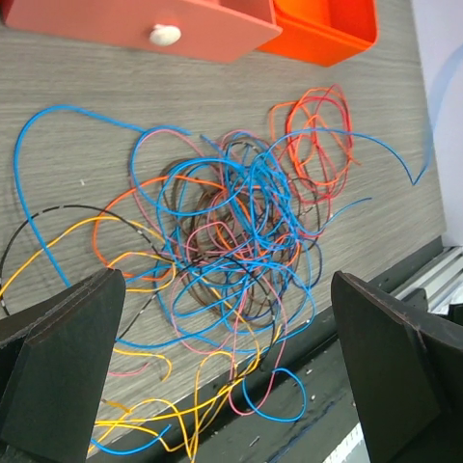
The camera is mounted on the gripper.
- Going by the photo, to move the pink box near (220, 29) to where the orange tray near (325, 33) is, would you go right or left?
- right
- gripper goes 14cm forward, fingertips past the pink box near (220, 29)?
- no
